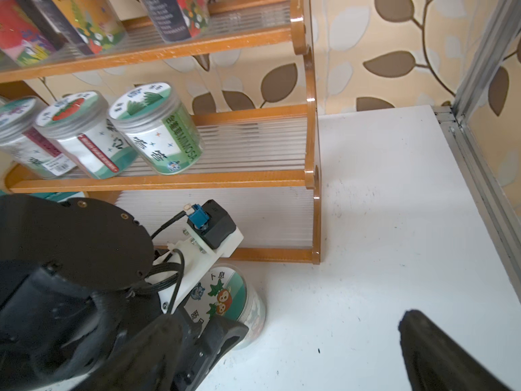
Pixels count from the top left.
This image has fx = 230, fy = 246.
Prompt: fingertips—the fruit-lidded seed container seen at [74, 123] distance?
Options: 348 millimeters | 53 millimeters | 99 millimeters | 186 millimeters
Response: 348 millimeters

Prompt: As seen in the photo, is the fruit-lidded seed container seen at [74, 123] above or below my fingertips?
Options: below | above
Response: above

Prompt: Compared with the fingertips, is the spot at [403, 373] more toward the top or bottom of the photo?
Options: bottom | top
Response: bottom

